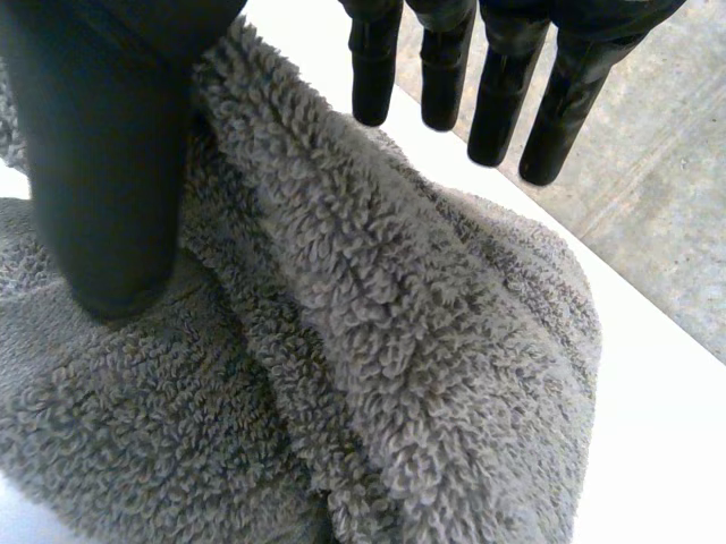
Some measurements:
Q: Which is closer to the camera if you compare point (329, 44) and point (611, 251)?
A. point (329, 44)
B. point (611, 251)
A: B. point (611, 251)
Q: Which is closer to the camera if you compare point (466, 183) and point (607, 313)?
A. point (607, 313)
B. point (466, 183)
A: A. point (607, 313)
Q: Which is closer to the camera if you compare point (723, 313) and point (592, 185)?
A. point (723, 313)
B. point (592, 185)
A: A. point (723, 313)
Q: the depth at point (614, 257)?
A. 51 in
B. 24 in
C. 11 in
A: B. 24 in
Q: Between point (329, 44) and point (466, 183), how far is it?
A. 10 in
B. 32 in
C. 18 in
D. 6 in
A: C. 18 in
